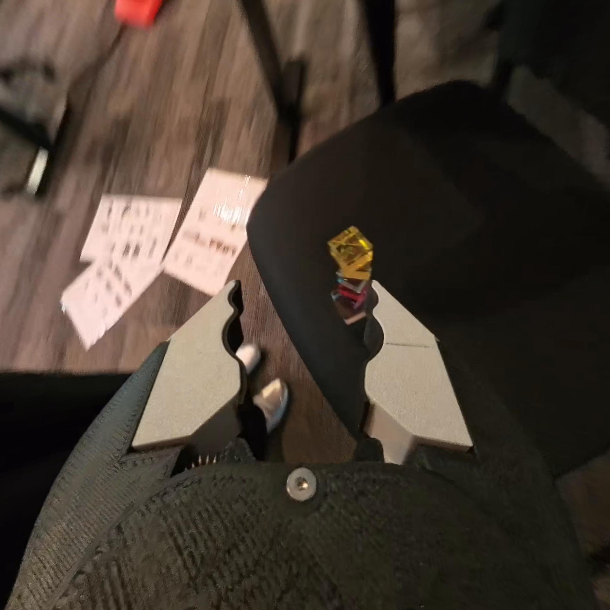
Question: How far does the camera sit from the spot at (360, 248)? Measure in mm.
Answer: 242

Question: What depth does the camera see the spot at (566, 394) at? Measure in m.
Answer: 0.273

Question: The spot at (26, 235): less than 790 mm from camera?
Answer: Nope.

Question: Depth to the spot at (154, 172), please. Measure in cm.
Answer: 113.8

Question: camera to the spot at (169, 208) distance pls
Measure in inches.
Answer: 42.3

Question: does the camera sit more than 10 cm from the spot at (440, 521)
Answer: Nope.

